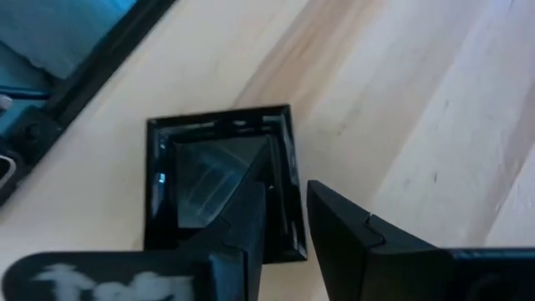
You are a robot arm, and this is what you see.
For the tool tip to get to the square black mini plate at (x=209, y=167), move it 0.03 m left, 0.01 m up and 0.01 m forward.
